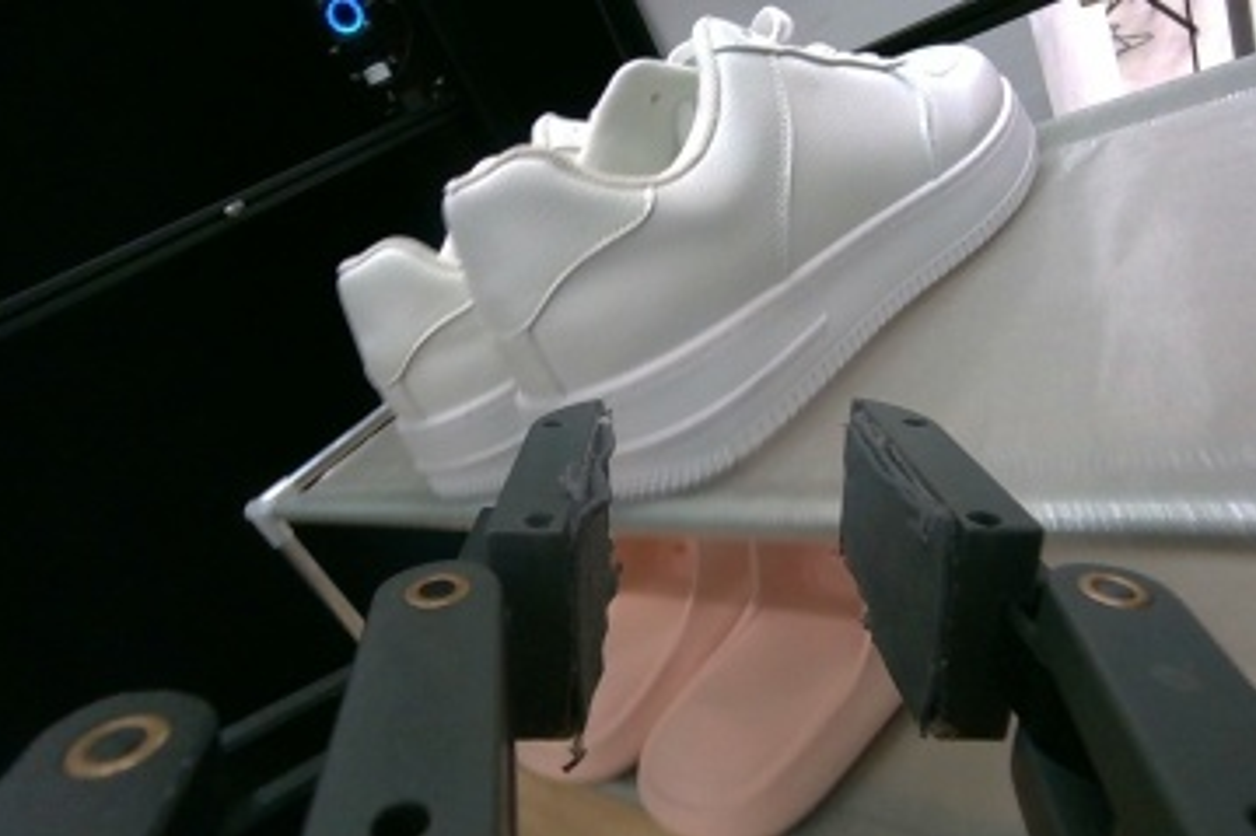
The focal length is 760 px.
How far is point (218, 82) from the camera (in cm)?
114.8
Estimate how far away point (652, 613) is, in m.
0.435
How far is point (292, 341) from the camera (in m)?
1.203
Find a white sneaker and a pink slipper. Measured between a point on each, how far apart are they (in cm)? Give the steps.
White sneaker: pixel (697, 257), depth ≈ 20.7 cm
Pink slipper: pixel (764, 729), depth ≈ 32.6 cm
Gap in the image plane ≈ 18.1 cm
Depth gap = 32.6 − 20.7 = 11.9 cm
Distance = √(gap in the image plane² + depth gap²) = √(18.1² + 11.9²) = 21.7 cm
